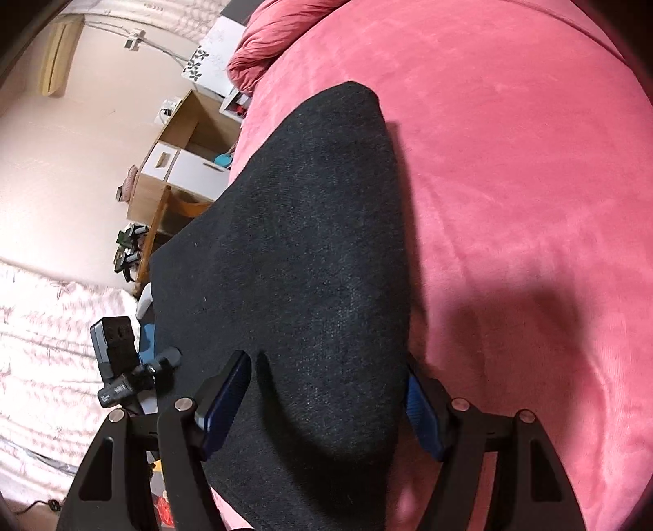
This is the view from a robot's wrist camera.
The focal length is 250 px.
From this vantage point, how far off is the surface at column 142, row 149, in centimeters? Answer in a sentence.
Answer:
The z-distance from the camera to the surface at column 142, row 149 is 143.5 cm.
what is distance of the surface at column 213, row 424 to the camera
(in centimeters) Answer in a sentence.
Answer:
Relative to the camera, the surface at column 213, row 424 sits at a depth of 6.9 cm.
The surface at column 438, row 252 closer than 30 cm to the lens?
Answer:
yes
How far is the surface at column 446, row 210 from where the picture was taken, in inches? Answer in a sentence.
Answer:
The range from the camera to the surface at column 446, row 210 is 4.5 in.
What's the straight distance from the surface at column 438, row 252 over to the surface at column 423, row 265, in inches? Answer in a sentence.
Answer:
The surface at column 423, row 265 lies at a distance from the surface at column 438, row 252 of about 0.4 in.
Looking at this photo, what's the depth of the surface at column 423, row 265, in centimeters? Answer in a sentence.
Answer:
Measured from the camera, the surface at column 423, row 265 is 11.9 cm away.
